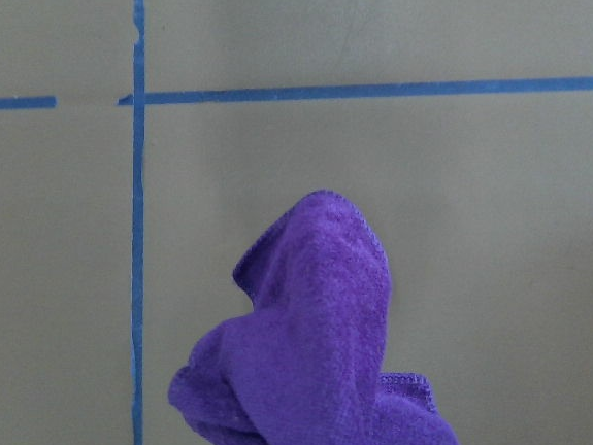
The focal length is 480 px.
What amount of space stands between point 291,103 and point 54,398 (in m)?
0.310

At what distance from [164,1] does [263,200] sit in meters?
0.183

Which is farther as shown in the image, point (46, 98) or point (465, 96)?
point (46, 98)

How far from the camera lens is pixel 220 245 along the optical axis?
384 millimetres

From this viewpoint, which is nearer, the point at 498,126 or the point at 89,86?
the point at 498,126

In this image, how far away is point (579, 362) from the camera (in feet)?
1.188

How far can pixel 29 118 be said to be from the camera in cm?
39.7

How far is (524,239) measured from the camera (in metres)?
0.366

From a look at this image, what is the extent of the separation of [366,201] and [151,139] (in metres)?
0.182

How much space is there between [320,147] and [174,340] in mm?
195

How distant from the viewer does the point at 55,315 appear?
0.393 metres

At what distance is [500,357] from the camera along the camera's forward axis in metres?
0.367

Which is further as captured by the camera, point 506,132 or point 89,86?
point 89,86

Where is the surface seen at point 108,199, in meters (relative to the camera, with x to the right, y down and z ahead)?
(-0.154, -0.019, 0.391)

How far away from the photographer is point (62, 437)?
1.285 feet

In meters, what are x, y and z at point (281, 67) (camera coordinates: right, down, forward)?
(-0.012, -0.125, 0.382)

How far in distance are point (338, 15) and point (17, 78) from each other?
0.273m

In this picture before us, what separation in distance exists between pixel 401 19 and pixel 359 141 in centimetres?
10.2

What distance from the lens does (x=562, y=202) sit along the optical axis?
36.4cm

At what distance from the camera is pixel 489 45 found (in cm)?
36.9

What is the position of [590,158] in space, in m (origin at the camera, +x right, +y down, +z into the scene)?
(0.223, -0.049, 0.363)
